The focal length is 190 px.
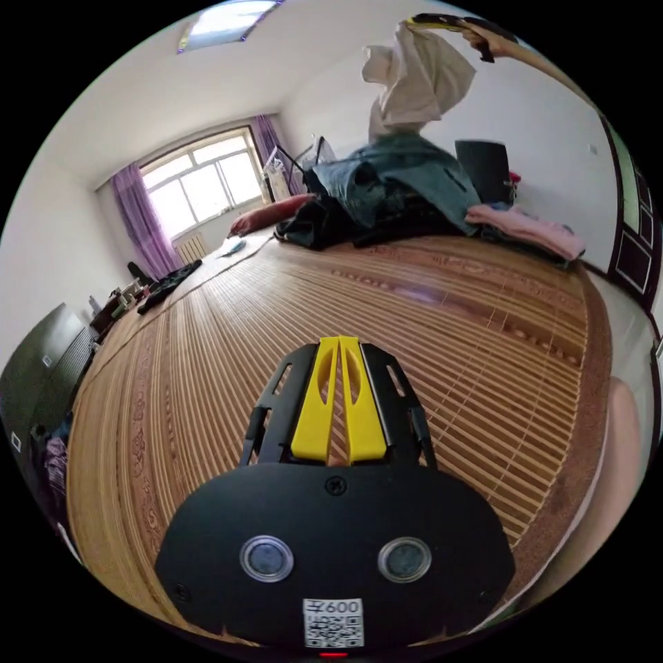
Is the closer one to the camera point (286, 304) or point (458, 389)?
point (458, 389)

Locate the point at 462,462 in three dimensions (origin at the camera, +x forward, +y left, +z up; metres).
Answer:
(0.152, -0.132, -0.129)

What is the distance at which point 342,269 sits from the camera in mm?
487

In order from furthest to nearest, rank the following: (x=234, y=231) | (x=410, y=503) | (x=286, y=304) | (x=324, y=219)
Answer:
(x=234, y=231), (x=324, y=219), (x=286, y=304), (x=410, y=503)

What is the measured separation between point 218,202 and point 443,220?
191.01 inches

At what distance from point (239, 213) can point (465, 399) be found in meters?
5.05

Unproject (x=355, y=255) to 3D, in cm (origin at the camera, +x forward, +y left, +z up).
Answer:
(52.5, -5.7, 23.5)

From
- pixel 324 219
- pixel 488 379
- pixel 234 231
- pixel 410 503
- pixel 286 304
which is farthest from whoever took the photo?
pixel 234 231

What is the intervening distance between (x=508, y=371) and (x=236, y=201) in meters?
5.23

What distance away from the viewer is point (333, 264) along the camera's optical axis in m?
0.52

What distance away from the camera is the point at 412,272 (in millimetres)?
402

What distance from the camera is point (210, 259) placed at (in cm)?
128.5

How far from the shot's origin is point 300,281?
514 millimetres

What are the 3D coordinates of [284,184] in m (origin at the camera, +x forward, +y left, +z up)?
(2.825, 0.920, 2.758)

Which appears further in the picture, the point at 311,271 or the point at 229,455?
the point at 311,271

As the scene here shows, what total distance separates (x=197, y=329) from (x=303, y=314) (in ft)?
1.14

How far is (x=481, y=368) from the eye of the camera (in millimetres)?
217

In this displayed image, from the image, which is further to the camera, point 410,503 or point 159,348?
point 159,348

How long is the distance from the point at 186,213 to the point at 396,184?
15.450 ft

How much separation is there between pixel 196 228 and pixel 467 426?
503.2 cm

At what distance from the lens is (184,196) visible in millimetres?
2756

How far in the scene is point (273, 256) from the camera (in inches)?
28.82

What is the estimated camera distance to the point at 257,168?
3.32m
